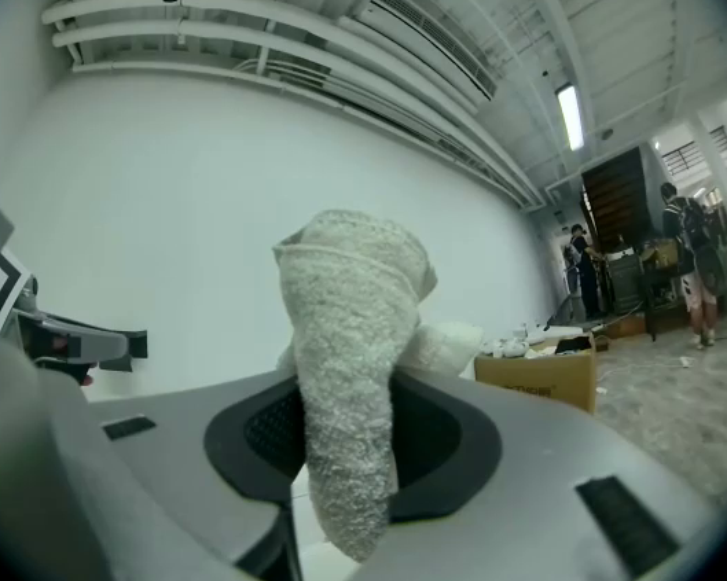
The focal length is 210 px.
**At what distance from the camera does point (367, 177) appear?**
That's 125 centimetres.

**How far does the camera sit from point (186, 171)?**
Looks like 65 centimetres.

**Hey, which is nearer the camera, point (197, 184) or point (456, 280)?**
That would be point (197, 184).

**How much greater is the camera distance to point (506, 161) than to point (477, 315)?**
Roughly 26 centimetres.

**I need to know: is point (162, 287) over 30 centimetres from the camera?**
yes

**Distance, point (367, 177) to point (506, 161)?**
My estimate is 201 centimetres.

